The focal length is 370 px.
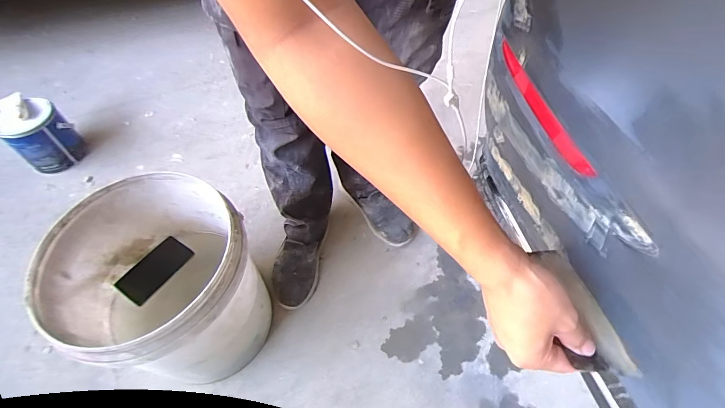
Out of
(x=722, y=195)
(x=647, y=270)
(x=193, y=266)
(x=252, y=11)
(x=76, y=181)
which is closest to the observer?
(x=252, y=11)

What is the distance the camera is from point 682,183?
27.5cm

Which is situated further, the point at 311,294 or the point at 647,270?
the point at 311,294

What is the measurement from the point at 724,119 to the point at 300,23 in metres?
0.300

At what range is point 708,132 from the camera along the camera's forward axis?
0.266m

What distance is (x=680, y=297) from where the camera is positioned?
10.97 inches

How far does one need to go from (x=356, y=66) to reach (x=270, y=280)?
695 mm

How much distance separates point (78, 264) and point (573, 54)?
2.579 ft

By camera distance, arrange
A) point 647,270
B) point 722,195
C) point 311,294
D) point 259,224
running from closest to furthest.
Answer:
point 722,195 < point 647,270 < point 311,294 < point 259,224

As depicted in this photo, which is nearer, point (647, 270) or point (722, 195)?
point (722, 195)

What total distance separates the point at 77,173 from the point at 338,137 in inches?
47.18

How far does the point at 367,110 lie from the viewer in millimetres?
256

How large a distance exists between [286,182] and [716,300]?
664 millimetres

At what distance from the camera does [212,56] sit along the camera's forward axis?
1424 mm

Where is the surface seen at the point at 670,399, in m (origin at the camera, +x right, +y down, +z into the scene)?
(0.261, 0.165, 0.314)

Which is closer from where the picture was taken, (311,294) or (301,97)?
(301,97)

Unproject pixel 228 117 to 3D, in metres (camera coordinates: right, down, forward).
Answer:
(-0.440, -0.283, 1.215)

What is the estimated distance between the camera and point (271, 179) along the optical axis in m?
0.789

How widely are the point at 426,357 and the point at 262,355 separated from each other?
351 mm

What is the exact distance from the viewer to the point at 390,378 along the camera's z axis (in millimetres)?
765

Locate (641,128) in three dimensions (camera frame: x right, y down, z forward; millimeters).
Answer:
(226, -61, 300)

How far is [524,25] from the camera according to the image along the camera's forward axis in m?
0.422

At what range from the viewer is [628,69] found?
0.312m
